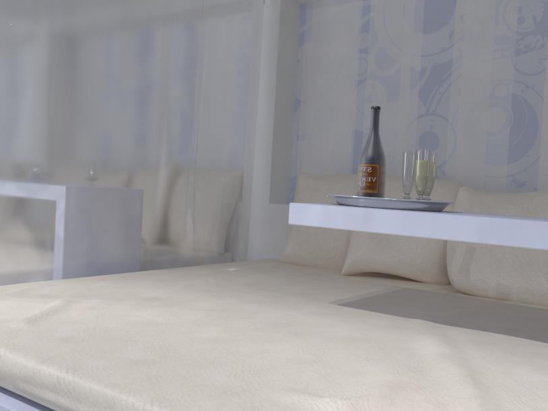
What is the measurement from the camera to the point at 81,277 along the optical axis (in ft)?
8.14

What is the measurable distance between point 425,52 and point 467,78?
269 millimetres

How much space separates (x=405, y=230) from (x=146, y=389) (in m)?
0.80

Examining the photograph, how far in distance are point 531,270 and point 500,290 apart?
5.6 inches

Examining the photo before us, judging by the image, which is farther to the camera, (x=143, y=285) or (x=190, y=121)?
(x=190, y=121)

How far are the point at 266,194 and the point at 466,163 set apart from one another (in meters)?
1.12

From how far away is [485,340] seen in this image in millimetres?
1631

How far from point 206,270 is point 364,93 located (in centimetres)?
133

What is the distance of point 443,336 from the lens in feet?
5.32

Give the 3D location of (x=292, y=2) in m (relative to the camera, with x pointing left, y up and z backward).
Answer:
(-0.11, 1.17, -3.45)

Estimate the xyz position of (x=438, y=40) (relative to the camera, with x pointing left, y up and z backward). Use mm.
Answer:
(-837, 840, -3009)

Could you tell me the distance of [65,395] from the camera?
1.18 m

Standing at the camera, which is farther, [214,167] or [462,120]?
[214,167]

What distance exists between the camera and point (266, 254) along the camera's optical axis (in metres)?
3.40

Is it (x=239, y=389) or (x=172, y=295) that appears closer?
(x=239, y=389)

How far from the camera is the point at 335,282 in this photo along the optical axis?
8.45ft

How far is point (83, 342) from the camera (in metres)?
1.43

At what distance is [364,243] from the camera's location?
2.76m

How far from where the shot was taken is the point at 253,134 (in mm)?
3363

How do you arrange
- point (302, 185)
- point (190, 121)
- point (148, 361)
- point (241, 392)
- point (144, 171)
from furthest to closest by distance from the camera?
point (302, 185) → point (190, 121) → point (144, 171) → point (148, 361) → point (241, 392)

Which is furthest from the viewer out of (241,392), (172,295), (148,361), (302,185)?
(302,185)

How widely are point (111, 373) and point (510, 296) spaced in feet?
5.49

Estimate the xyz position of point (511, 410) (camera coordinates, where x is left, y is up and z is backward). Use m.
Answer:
(-0.44, -0.38, -1.09)
